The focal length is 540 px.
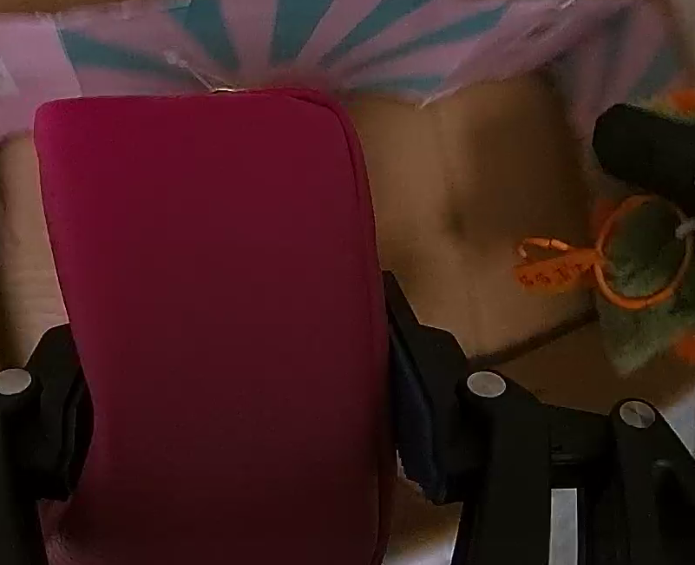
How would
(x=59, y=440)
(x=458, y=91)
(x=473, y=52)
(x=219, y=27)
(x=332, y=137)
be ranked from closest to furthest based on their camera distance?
(x=59, y=440) → (x=332, y=137) → (x=219, y=27) → (x=473, y=52) → (x=458, y=91)

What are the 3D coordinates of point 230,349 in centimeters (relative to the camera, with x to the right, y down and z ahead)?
(-1.9, 1.1, 8.7)

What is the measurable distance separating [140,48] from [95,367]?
117 millimetres

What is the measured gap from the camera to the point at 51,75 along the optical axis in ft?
0.486

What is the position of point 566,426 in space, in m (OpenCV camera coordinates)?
(0.038, 0.026, 0.085)

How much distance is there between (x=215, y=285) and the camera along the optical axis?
3.40 inches

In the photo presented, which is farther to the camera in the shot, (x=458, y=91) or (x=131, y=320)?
(x=458, y=91)

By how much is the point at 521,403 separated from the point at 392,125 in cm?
17.8

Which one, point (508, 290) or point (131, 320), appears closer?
point (131, 320)

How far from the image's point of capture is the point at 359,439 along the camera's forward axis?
0.306 feet

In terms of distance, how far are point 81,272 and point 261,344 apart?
3.2 cm

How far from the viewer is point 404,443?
0.305ft

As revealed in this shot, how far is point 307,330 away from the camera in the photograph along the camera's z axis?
0.299 ft

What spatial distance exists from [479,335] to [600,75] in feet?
0.464

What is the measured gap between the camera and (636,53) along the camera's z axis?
21.2 centimetres

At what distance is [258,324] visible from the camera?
0.290ft

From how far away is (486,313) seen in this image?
25.2cm

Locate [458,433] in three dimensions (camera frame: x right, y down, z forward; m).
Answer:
(0.018, 0.025, 0.082)

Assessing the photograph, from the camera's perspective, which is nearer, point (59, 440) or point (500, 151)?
point (59, 440)

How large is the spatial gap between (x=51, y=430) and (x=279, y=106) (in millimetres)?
68

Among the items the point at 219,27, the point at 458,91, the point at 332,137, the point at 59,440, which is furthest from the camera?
the point at 458,91

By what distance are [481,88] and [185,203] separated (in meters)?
0.212

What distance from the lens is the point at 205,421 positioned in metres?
0.085
